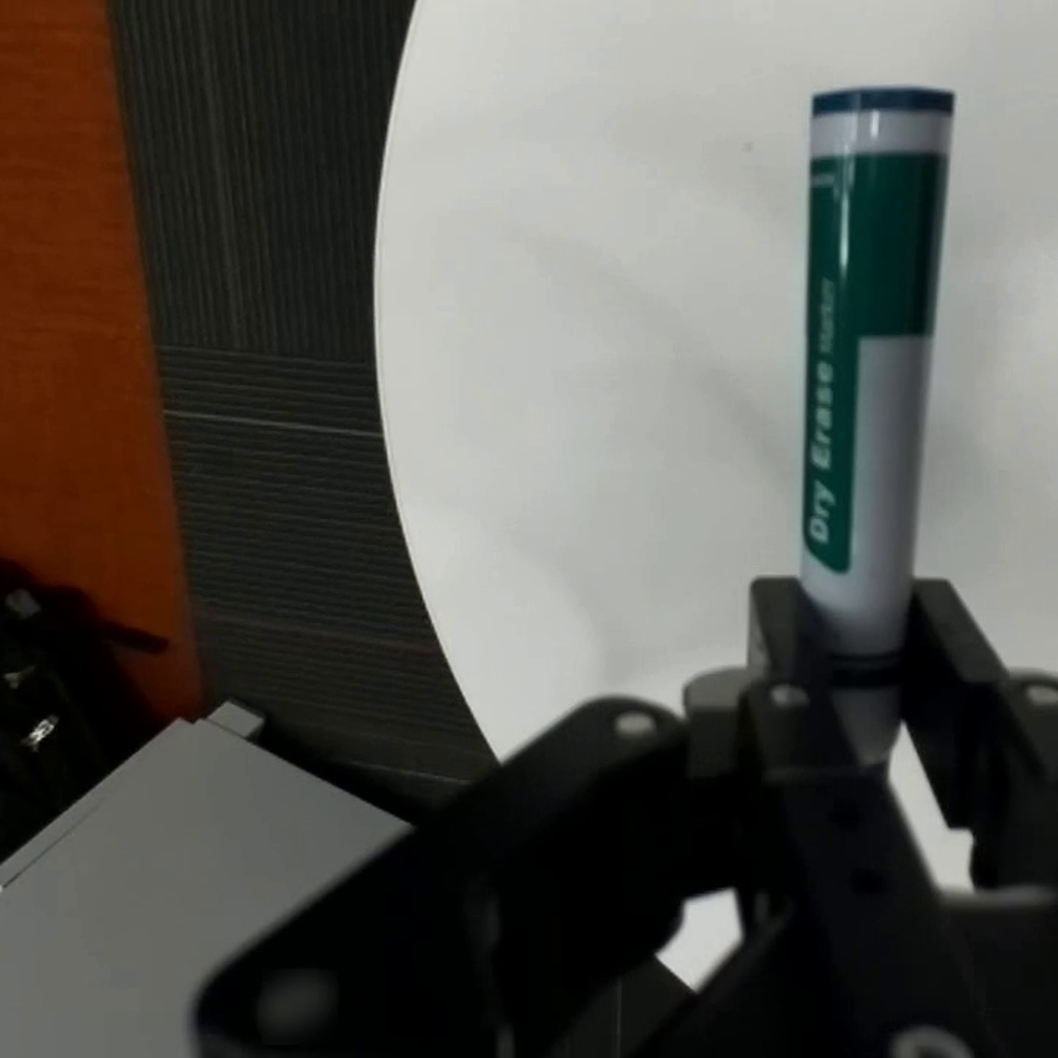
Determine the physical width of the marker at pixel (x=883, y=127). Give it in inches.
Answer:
0.6 in
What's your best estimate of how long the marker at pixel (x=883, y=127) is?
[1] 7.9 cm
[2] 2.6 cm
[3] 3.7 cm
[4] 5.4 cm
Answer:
1
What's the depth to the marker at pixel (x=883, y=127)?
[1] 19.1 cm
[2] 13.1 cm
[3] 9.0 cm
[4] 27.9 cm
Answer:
2
